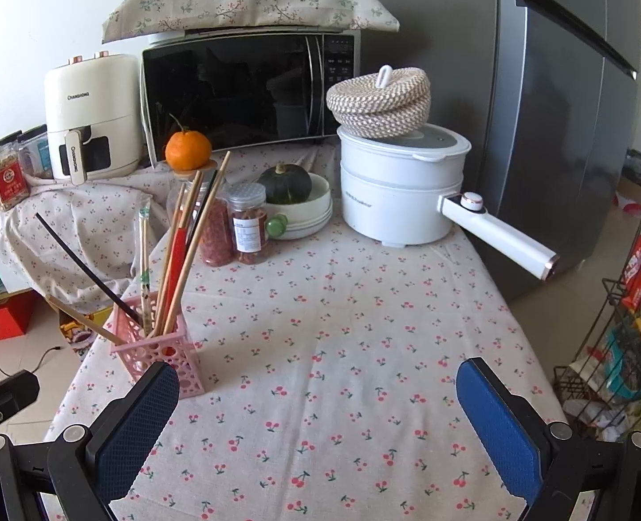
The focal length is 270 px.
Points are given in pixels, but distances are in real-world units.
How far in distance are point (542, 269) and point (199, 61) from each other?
26.95 inches

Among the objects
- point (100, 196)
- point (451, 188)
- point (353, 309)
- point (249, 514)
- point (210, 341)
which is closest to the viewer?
point (249, 514)

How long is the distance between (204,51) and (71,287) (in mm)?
617

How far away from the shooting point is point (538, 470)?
5.3cm

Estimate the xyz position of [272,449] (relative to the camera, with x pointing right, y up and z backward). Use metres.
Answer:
(-0.047, -0.183, -0.280)

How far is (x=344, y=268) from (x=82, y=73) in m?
0.675

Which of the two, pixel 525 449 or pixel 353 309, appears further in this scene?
pixel 353 309

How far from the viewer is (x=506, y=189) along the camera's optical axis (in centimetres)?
57.8

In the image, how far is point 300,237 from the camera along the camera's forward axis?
588 mm

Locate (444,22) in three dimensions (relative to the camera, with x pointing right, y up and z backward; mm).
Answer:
(279, 536, -558)

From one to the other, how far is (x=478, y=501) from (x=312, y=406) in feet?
0.656

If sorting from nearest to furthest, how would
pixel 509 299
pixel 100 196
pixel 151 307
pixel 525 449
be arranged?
pixel 525 449, pixel 151 307, pixel 100 196, pixel 509 299

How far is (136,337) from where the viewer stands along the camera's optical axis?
0.314 meters

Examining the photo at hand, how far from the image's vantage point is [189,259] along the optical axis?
289 mm

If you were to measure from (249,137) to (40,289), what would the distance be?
0.629 m

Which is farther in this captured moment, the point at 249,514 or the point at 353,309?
the point at 353,309

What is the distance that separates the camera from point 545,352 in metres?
0.746

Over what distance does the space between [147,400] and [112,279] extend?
74.8 centimetres

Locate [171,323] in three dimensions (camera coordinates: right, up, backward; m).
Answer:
(-0.145, -0.062, -0.295)

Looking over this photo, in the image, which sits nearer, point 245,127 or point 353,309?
point 353,309

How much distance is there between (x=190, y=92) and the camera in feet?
1.823

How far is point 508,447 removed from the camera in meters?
0.070

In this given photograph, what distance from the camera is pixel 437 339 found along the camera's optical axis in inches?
15.68
